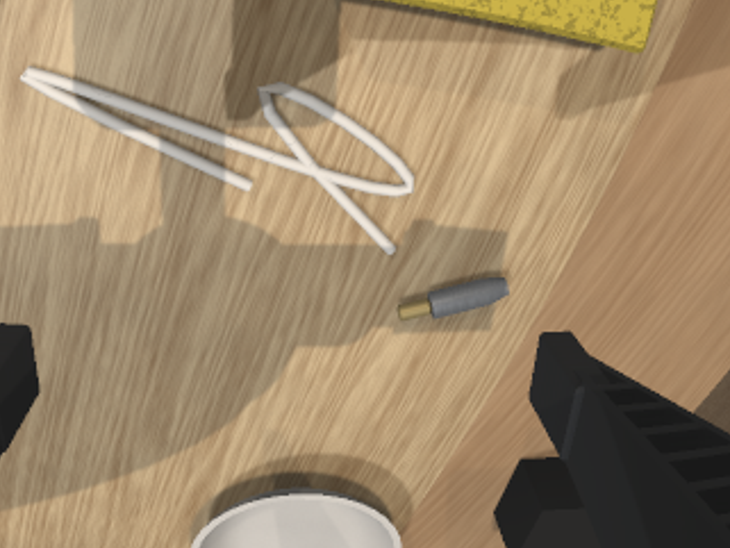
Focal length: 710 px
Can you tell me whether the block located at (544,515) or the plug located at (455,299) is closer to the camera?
The plug.

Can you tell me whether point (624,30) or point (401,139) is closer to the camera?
Point (624,30).

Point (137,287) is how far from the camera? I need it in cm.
Around 21.9cm.

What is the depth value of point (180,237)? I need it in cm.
Around 21.2cm.

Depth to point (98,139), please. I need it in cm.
Around 19.2cm.

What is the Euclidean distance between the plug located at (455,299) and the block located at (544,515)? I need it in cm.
Around 10.4cm.

